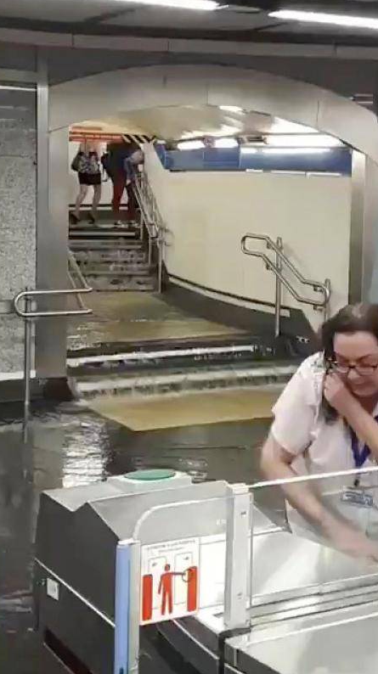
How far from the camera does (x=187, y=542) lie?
1.91m

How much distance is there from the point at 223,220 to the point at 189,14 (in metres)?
5.41

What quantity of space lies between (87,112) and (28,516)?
3.63 meters

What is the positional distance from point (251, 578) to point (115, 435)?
16.9 ft

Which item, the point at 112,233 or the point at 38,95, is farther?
the point at 112,233

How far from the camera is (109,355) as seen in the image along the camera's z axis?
917 cm

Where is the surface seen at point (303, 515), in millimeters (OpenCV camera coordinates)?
(260, 403, 2454)

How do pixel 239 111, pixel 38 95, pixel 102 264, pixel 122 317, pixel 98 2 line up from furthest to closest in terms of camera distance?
pixel 102 264 → pixel 122 317 → pixel 239 111 → pixel 38 95 → pixel 98 2

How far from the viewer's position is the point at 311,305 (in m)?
10.2

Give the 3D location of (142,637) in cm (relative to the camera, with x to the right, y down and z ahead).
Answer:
(-10, 64, 234)

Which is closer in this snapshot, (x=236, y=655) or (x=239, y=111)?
(x=236, y=655)

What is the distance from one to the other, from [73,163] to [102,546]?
1305cm

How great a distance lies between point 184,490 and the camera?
97.6 inches

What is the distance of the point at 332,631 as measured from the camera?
6.23 ft

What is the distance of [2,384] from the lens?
25.7ft

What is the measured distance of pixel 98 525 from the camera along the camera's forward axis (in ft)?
7.34

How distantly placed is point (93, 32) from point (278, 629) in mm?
6360

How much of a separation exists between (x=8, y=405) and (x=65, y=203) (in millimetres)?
1565

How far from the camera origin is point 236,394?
8575 millimetres

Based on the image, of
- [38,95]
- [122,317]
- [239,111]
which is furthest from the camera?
[122,317]

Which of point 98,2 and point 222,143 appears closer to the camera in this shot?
point 98,2

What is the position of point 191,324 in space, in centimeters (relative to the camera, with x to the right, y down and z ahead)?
(3, -13, 1123)

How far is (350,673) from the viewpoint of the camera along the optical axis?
1.74m
